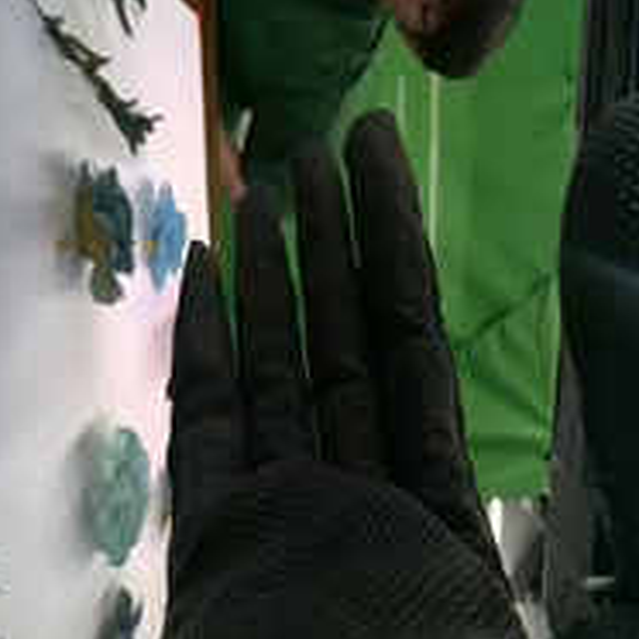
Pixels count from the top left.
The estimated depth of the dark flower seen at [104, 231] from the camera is twenty centimetres.
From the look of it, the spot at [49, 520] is nineteen centimetres from the camera.
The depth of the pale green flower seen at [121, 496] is twenty-one centimetres.
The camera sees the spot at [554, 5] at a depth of one hundred twenty-six centimetres.
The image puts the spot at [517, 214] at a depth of one hundred thirty-three centimetres.
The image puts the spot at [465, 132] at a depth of one hundred thirty-two centimetres.
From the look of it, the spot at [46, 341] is nineteen centimetres from the camera.
